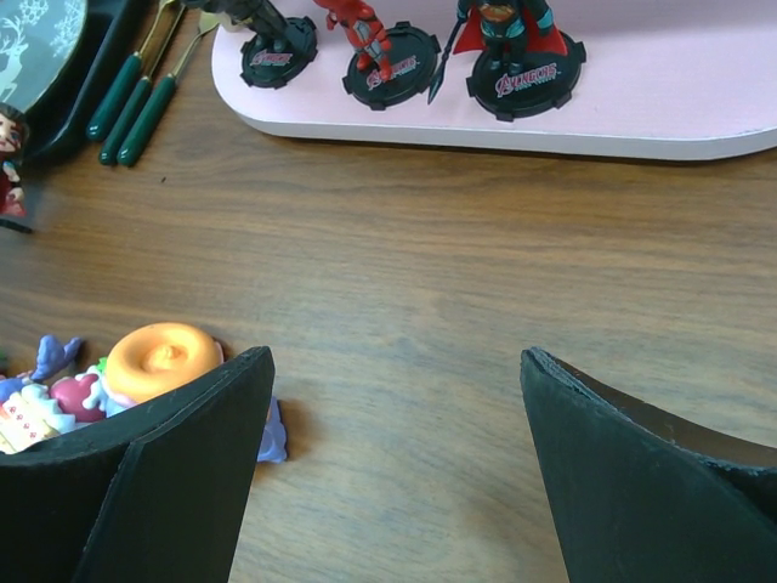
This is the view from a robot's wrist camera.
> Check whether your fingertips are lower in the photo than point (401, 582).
no
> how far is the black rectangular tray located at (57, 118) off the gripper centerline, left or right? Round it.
30 centimetres to the left
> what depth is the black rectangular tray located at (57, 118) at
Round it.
roughly 42 centimetres
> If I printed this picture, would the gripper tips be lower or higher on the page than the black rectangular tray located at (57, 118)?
lower
